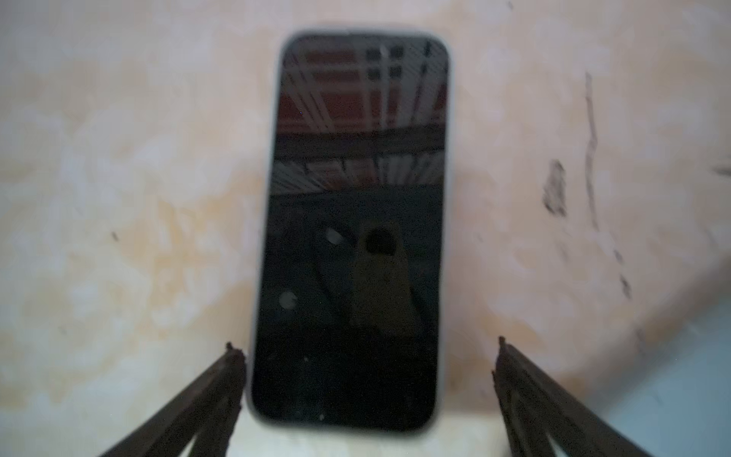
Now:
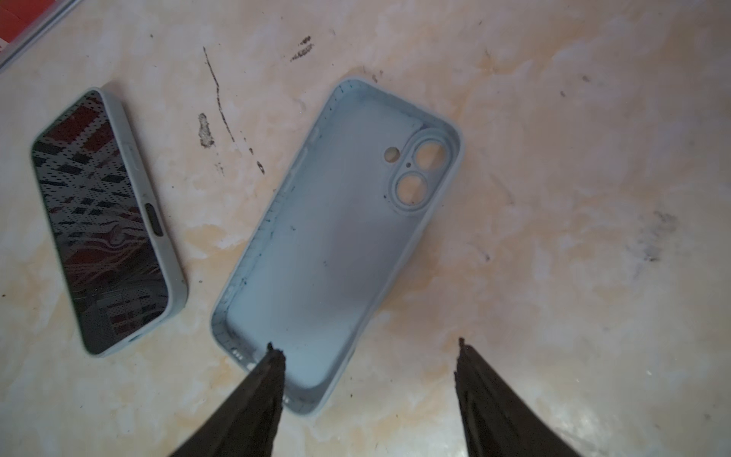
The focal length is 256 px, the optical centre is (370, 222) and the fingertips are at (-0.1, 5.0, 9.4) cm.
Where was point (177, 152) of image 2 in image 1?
[501, 192]
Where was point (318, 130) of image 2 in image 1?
out of view
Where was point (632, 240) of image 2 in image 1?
out of view
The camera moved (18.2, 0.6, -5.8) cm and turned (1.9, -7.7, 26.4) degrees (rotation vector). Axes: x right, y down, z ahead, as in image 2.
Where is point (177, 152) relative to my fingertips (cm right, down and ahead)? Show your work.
In image 1: (501, 192)
Lens distortion: small
Without the rotation = (501, 192) rotated by (-1.9, 7.7, -26.4) degrees = (517, 131)
Parallax in x = 517 - 177 = 340 px
Pixels from centre = 517 - 370 = 147 px
Depth = (focal length · move right - pixels from centre · move ahead) / parallax = (256 · 18.2 - 147 · (-5.8)) / 340 = (4659.2 - (-852.6)) / 340 = 5511.8 / 340 = 16.2 cm
Right of the camera ≈ -12.3 cm
Down from the camera ≈ -4.2 cm
Offset = (right, down, depth) - fingertips = (-12.3, -4.2, 16.2) - (-0.1, 5.0, 9.4) = (-12.2, -9.2, 6.8) cm
Would the fingertips close on that exact spot? no
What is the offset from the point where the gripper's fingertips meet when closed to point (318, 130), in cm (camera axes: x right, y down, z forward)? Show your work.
In image 1: out of view, so can't triangulate
Estimated depth ≈ 13.8 cm
Right of the camera ≈ -2.8 cm
Down from the camera ≈ -4.7 cm
Offset = (right, down, depth) - fingertips = (-2.8, -4.7, 13.8) - (-0.1, 5.0, 9.4) = (-2.7, -9.7, 4.4) cm
Would the fingertips close on that exact spot? no
